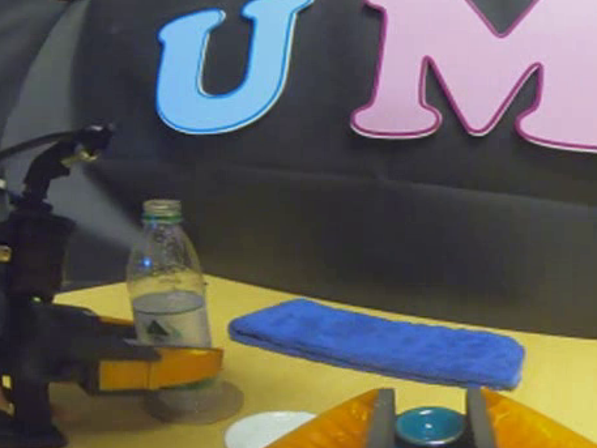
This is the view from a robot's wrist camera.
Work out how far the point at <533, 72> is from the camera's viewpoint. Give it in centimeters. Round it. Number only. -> 39
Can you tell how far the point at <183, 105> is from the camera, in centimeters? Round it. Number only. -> 70
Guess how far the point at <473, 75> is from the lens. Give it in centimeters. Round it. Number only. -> 44
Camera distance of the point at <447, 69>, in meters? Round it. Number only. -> 0.45
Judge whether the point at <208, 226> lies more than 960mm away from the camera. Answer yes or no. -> no
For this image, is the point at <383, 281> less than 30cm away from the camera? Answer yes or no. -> no
